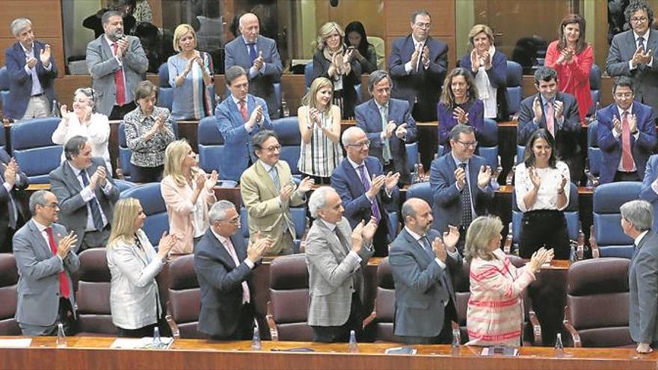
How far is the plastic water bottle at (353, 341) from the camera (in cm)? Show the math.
Edge pixels: (352, 330), (352, 352)
Actual size ≈ 10.4 cm
Size in the image = 352 - 330 = 22 px
Focal length ≈ 2760 px
Distance = focal length × actual size / size in the image = 2760 × 10.4 / 22 = 1304.7 cm
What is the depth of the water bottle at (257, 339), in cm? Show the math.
Edge pixels: (254, 326), (258, 350)
Actual size ≈ 11.2 cm
Size in the image = √((258 - 254)² + (350 - 326)²) = 24 px
Distance = focal length × actual size / size in the image = 2760 × 11.2 / 24 = 1288.0 cm
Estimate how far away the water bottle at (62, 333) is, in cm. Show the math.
Edge pixels: (58, 323), (62, 347)
Actual size ≈ 11.4 cm
Size in the image = √((62 - 58)² + (347 - 323)²) = 24 px
Distance = focal length × actual size / size in the image = 2760 × 11.4 / 24 = 1311.0 cm
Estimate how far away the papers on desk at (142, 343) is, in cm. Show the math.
Edge pixels: (112, 343), (173, 343)
Actual size ≈ 28.2 cm
Size in the image = 173 - 112 = 61 px
Distance = focal length × actual size / size in the image = 2760 × 28.2 / 61 = 1275.9 cm
